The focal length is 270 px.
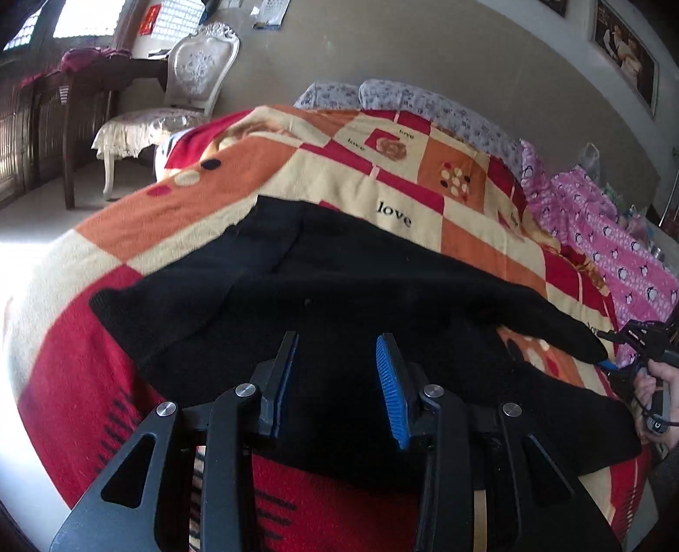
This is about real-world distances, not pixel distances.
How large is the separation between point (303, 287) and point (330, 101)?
104.9cm

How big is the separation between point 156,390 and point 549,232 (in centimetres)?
138.3

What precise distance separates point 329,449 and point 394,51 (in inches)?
62.42

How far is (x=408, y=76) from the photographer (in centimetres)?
108.1

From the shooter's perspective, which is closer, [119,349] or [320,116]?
[119,349]

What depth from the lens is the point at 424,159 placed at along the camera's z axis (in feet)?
2.555

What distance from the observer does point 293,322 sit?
0.542ft

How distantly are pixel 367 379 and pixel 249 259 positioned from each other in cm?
11.9

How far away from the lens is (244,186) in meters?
0.318

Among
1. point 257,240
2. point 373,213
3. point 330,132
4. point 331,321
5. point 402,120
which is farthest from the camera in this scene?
point 402,120

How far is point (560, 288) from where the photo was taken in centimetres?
39.7

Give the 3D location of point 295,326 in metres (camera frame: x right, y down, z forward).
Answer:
(-0.028, 0.032, 0.164)

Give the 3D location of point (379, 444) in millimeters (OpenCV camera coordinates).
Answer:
(21, 87, 117)

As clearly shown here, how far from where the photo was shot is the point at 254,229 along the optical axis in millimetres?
228

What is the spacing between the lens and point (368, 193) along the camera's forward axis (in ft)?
1.253

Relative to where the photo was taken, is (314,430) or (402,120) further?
(402,120)

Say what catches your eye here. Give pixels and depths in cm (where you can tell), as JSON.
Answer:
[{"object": "pink quilt", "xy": [615, 236]}, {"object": "white carved chair", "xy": [183, 88], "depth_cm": 104.8}, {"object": "dark wooden cabinet", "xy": [58, 122]}, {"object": "blanket", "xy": [175, 219], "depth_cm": 22.1}]

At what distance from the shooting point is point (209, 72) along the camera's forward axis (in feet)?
3.314
